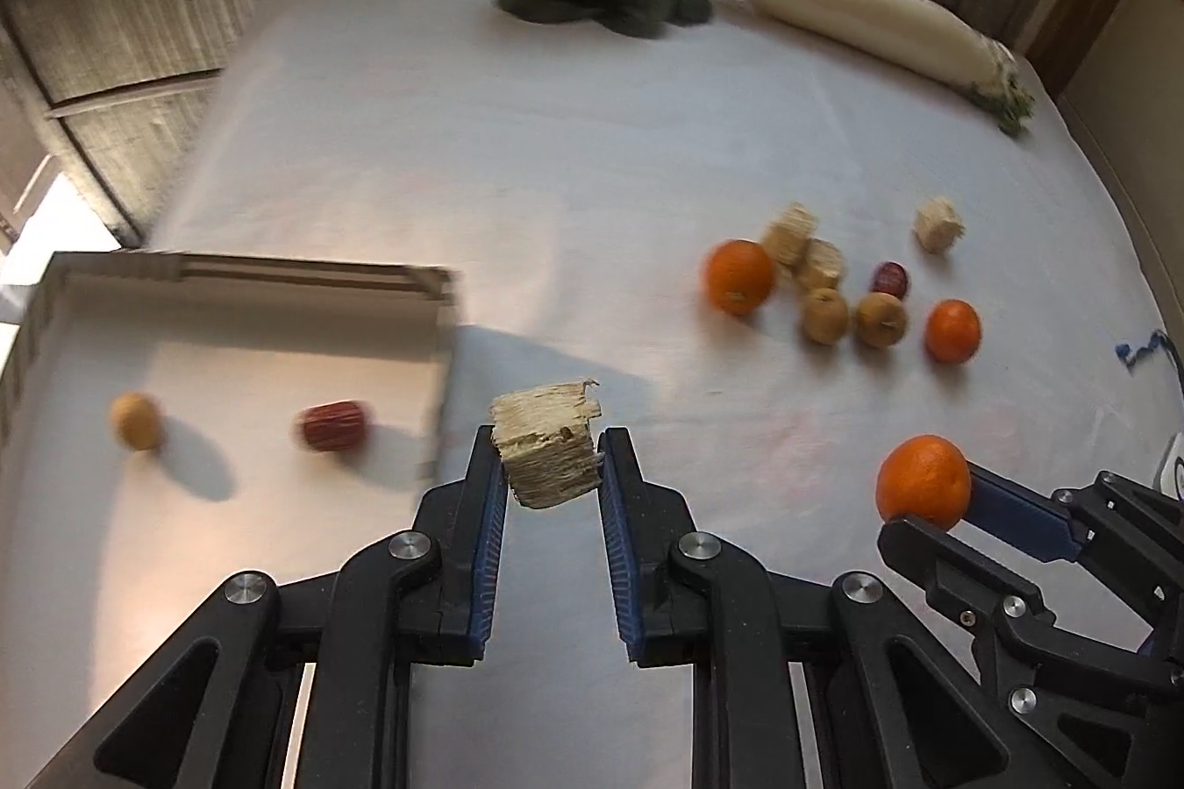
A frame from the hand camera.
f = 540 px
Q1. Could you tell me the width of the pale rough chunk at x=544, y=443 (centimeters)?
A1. 1.9

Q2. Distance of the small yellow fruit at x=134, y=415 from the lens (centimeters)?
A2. 16.9

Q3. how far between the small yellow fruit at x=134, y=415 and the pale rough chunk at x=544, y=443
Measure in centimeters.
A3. 17.8

